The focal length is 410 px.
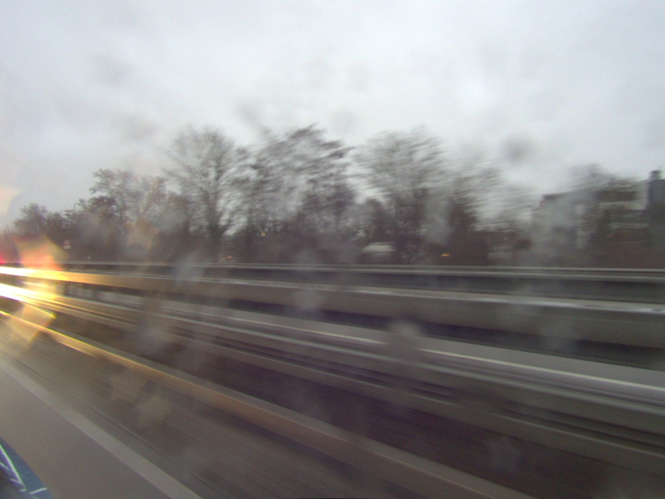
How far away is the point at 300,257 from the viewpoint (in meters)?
27.5

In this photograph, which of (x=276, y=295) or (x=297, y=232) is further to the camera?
(x=297, y=232)

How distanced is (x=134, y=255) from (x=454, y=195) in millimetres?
38484

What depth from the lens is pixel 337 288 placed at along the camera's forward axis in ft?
16.4

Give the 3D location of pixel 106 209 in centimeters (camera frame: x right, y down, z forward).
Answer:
(-2460, -422, 4506)

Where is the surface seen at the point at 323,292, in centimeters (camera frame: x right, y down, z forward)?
(-11, 52, 508)

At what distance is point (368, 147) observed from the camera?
1.79 m

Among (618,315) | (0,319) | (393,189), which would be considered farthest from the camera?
(393,189)

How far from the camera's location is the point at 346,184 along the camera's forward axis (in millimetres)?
29825

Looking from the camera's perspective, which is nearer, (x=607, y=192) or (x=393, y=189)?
(x=393, y=189)

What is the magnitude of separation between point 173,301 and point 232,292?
310 inches

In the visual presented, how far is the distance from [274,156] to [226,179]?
3771cm

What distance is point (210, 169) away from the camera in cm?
3313

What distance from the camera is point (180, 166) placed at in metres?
31.8

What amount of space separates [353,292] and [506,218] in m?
18.5

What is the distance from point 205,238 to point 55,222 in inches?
1647

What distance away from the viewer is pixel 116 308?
10.4m

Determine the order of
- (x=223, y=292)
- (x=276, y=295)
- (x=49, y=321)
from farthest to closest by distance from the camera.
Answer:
(x=223, y=292) > (x=276, y=295) > (x=49, y=321)

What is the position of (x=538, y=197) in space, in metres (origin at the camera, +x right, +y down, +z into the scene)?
(10.27, -2.51, 20.72)

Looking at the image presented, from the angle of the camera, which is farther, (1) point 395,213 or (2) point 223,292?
(1) point 395,213

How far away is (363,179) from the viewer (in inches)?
981

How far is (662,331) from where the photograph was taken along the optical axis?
6.67ft

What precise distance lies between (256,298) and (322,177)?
17.3 metres
